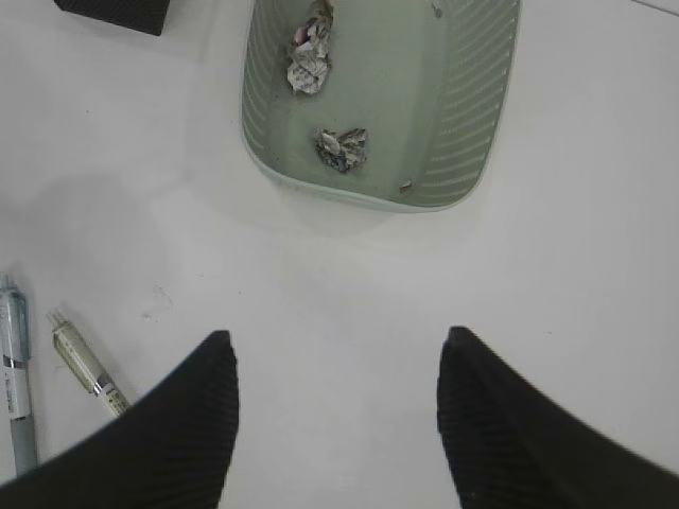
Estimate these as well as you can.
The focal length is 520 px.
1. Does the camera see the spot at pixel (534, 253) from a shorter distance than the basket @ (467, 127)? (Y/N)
N
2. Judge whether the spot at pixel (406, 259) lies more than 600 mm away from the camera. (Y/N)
N
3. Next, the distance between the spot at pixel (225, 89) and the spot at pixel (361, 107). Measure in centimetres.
10.2 cm
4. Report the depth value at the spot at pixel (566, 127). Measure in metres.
0.421 m
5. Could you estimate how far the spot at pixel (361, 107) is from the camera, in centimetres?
39.6 cm
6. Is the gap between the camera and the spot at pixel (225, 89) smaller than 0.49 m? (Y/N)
Y
